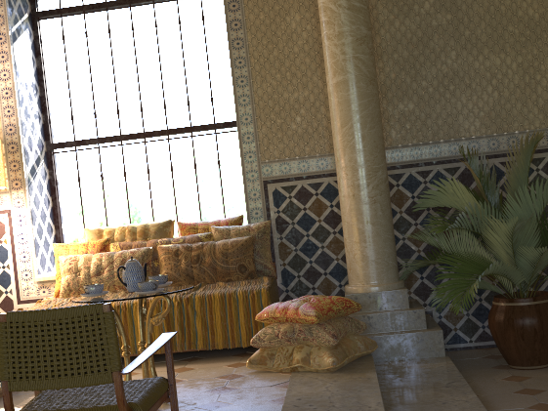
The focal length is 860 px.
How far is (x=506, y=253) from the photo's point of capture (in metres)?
8.92

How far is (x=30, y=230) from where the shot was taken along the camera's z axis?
10994 mm

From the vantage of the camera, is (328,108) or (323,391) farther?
(328,108)

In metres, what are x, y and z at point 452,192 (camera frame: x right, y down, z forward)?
(1.92, -0.14, 9.48)

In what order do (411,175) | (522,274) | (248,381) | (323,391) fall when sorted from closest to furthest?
1. (323,391)
2. (248,381)
3. (522,274)
4. (411,175)

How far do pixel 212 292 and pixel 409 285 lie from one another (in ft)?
8.41

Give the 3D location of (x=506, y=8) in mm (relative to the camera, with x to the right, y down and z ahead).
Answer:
(2771, -2359, 10554)

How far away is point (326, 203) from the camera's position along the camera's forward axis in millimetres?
10715

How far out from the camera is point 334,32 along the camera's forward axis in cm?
981

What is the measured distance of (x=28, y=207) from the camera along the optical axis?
1101 cm

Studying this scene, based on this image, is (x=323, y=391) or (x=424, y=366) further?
(x=424, y=366)

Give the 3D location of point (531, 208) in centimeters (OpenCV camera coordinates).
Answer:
(262, 3, 898)

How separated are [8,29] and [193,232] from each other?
141 inches

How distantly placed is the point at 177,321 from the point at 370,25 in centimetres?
399

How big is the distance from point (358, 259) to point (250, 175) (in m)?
1.86

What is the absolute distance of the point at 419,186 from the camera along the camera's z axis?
34.9 feet

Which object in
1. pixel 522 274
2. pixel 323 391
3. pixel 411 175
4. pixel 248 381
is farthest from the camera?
pixel 411 175

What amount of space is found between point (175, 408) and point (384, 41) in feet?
22.0

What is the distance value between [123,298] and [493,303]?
4190 mm

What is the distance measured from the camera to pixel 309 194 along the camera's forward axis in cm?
1073

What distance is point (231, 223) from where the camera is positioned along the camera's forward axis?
10.6m

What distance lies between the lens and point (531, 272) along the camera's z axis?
9.09m
